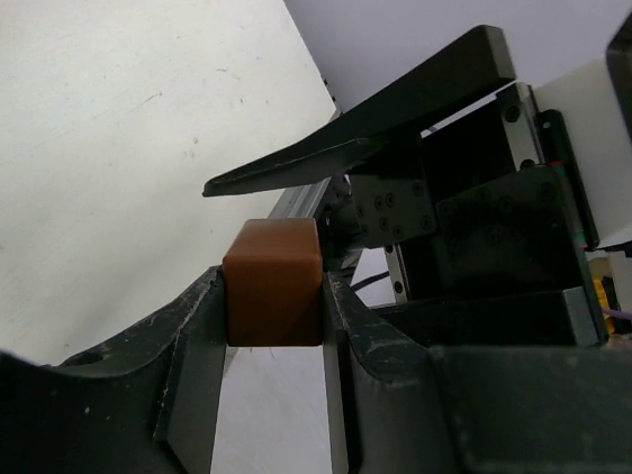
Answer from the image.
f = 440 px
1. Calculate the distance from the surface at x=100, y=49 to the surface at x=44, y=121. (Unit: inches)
3.3 in
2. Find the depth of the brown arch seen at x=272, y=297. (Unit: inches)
5.3 in
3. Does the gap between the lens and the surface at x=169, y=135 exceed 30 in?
no
